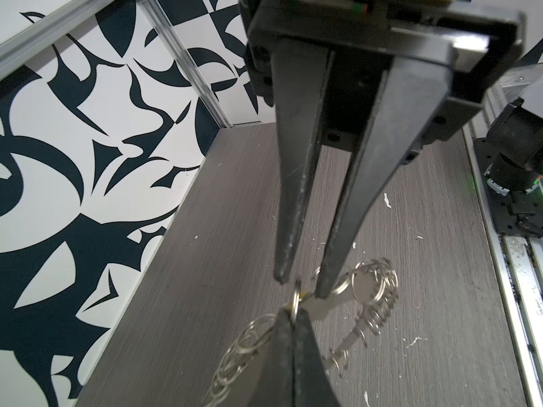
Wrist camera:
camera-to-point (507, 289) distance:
30.2 cm
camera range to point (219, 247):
55.2 cm
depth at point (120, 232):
58.6 cm
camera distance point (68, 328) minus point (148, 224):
-14.1 cm
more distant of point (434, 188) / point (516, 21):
point (434, 188)
